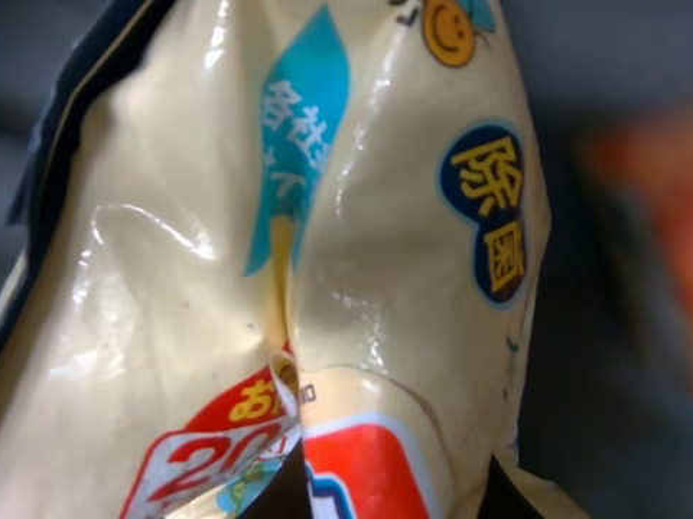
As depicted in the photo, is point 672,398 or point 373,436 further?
point 672,398

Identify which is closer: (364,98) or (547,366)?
(364,98)

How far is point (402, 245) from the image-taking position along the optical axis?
0.208ft

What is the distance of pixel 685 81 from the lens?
0.282 feet

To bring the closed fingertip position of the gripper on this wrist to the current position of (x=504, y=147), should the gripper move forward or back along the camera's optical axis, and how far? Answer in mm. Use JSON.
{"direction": "back", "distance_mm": 28}

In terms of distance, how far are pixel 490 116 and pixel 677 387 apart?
9.2 centimetres

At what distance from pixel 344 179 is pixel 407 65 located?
0.058ft

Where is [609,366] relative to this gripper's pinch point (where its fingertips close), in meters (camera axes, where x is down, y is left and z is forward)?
(-0.007, -0.061, 0.018)

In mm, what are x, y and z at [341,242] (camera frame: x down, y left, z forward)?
(-2, 1, 62)

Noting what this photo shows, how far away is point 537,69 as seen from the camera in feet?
0.292

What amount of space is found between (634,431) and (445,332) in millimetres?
86

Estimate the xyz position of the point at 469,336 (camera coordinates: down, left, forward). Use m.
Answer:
(0.011, -0.018, 0.068)

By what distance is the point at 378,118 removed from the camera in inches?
2.43

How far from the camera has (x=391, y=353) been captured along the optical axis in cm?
6.4

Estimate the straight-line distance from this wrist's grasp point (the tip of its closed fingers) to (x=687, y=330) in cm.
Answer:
7.8

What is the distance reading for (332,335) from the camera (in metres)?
0.064

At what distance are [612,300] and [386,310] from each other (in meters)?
0.074

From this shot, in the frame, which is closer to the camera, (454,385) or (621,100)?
(454,385)

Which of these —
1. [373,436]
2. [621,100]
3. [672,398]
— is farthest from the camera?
[672,398]

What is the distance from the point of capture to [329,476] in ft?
0.206

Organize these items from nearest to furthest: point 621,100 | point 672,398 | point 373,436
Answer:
point 373,436 < point 621,100 < point 672,398

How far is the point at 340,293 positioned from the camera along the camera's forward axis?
64mm

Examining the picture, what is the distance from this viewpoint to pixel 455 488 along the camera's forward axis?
0.062 m

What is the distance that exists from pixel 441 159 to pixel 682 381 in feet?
0.308

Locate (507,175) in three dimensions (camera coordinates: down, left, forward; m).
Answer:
(-0.013, -0.024, 0.068)
